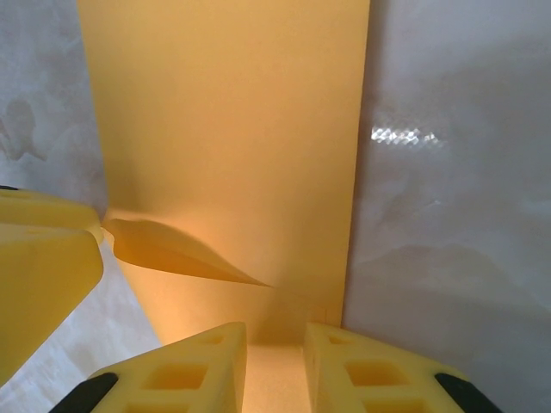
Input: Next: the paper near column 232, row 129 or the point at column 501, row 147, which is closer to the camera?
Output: the point at column 501, row 147
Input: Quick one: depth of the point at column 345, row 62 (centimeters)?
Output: roughly 7.2 centimeters
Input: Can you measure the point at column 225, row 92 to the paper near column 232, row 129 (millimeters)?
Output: roughly 10 millimeters
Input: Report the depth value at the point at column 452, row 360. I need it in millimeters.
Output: roughly 75 millimeters
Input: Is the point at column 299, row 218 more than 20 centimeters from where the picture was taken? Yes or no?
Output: no
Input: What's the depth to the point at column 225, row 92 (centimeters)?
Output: roughly 8.9 centimeters
